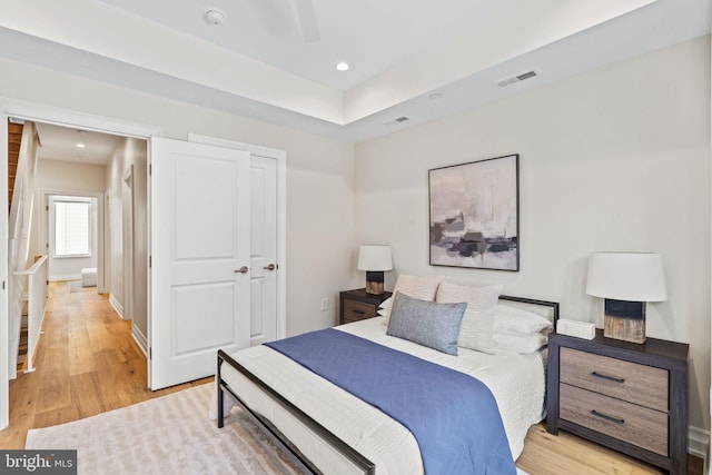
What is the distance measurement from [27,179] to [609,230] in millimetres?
5903

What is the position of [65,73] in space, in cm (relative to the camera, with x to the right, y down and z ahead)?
(-215, -121, 261)

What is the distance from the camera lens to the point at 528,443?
222 centimetres

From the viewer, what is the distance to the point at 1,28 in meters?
2.08

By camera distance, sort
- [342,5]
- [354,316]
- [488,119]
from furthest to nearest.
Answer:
[354,316] → [488,119] → [342,5]

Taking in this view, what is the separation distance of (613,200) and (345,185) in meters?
2.83

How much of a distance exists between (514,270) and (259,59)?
2.85 metres

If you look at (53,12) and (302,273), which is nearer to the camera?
(53,12)

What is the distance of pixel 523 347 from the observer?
8.03 ft

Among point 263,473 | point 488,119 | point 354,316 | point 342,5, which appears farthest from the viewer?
point 354,316

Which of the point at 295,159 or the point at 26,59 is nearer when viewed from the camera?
the point at 26,59

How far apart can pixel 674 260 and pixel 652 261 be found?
0.27 meters

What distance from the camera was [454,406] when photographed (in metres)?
1.65

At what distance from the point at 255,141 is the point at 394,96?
1491 mm

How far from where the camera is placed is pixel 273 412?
184cm

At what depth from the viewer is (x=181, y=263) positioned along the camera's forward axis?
312cm

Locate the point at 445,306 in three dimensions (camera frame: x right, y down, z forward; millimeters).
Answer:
(633, 488, 2500)

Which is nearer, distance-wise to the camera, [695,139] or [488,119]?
[695,139]

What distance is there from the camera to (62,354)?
3.87 metres

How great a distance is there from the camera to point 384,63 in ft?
10.4

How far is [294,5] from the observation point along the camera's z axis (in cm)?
179

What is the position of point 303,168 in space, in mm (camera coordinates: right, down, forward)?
(-606, -791, 4055)

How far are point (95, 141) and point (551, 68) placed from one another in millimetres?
6255
